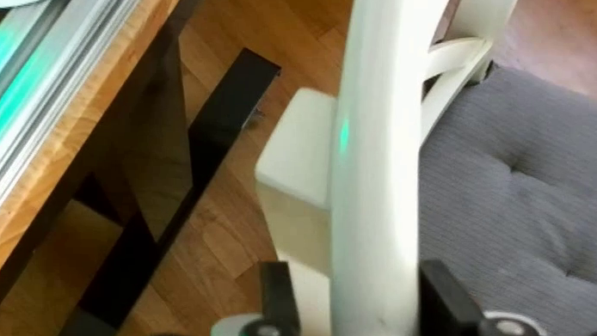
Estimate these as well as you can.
Question: What's the distance between the spot at pixel <507, 166> and the chair at <484, 171> (cm)?
Answer: 2.6 cm

Question: How far off is the aluminium-railed bench at <49, 145> from whoever took this picture (cm)?
Answer: 33.3 cm

Question: Give the depth of the chair at <484, 171> relative to the camera. Answer in cm.
Answer: 65.9 cm

Question: Compare the depth of the spot at pixel <507, 166> and the spot at pixel <214, 45>. Which is farther?
Answer: the spot at pixel <214, 45>

Question: I want to know how far the spot at pixel <213, 221> is from the camera. Answer in cm.
Answer: 109.8 cm

Question: Give the depth of the spot at pixel <506, 255> relative to the camera. Answer in cm.
Answer: 62.7 cm

Question: How far into the scene is the spot at pixel <266, 21>, counting from the camera (cm)?
Answer: 123.5 cm

